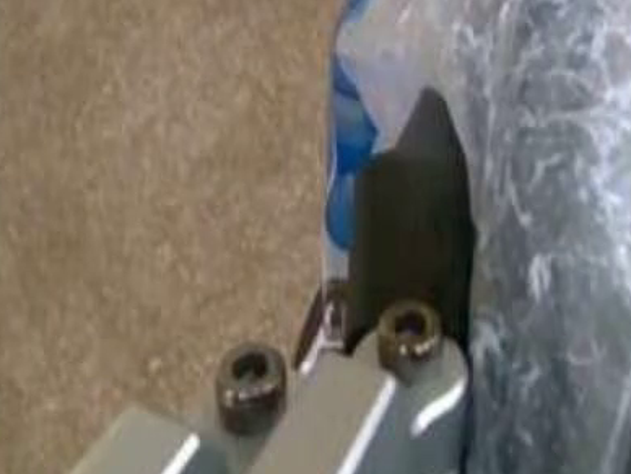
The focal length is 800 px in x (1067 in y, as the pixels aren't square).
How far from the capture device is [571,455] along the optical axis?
0.09 metres

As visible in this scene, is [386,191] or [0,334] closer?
[386,191]

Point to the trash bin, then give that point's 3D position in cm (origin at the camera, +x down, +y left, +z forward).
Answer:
(576,92), at (-1.3, -3.1, 9.1)

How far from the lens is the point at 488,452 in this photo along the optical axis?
95 mm

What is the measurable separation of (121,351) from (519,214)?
36.9 centimetres

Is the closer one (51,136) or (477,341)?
(477,341)

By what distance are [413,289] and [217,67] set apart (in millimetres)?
385

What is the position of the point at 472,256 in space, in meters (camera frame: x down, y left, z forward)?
(0.002, -0.021, 0.104)

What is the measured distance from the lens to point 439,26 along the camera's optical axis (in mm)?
111

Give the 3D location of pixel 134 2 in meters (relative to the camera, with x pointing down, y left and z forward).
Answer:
(-0.112, 0.113, 0.505)

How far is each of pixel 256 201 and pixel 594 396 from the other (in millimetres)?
360

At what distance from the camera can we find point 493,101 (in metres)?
0.10

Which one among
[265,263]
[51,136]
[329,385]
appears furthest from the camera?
[51,136]

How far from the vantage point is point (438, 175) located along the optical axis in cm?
10.8

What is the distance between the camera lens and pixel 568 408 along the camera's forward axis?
0.292ft

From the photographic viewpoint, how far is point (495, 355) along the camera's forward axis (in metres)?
0.09

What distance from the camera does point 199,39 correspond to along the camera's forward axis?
483 millimetres

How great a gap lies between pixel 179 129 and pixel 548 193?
394 mm
